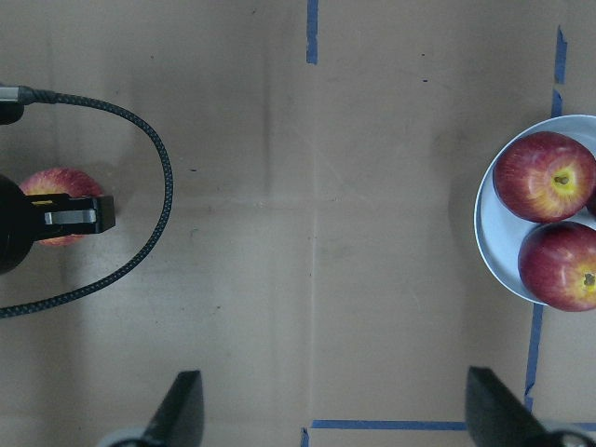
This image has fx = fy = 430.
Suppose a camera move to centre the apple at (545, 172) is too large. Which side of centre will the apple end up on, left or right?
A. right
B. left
B. left
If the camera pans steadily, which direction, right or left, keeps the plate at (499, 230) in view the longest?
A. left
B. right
B. right
